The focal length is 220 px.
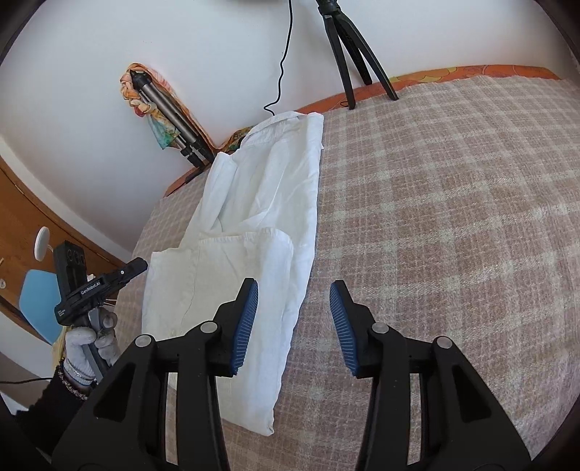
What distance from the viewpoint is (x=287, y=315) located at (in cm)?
17.2

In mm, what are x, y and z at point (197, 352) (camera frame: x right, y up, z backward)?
(-32, -42, -63)

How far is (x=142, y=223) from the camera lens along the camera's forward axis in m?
0.998

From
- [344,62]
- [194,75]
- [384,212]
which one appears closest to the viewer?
[384,212]

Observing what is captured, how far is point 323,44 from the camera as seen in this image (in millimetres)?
293

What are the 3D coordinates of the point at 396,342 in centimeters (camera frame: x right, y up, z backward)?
(3.7, -4.1, -6.6)

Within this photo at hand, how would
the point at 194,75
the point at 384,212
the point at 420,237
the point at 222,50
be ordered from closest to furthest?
the point at 420,237 < the point at 384,212 < the point at 222,50 < the point at 194,75

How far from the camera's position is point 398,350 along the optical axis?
2.44 inches

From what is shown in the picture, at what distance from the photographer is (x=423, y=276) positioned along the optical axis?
0.456ft

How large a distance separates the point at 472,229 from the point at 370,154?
5.62 inches

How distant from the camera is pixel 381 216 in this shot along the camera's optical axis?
186mm

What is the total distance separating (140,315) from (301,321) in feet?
1.119

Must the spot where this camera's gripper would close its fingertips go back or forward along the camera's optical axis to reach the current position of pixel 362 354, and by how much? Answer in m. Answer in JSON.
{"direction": "back", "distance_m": 0.063}

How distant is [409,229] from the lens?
0.539 ft

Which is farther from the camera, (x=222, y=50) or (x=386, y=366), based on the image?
(x=222, y=50)

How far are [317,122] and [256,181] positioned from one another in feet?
0.405

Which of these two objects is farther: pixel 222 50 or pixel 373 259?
pixel 222 50

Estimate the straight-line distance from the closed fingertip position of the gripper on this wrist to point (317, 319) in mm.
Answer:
54

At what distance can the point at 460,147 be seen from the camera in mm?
172

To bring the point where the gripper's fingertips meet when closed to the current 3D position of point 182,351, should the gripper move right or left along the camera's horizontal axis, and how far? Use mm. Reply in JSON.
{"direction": "left", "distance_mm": 39}

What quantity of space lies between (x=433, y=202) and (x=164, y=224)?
537 mm

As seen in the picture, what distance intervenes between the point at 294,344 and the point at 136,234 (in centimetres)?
137.4

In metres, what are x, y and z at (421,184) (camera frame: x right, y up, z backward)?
(0.120, 0.041, -0.178)

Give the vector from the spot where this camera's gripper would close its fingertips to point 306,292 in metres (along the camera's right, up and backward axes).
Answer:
(0.012, -0.017, -0.054)

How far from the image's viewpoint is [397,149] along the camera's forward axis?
0.711 feet

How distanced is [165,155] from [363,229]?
63.2cm
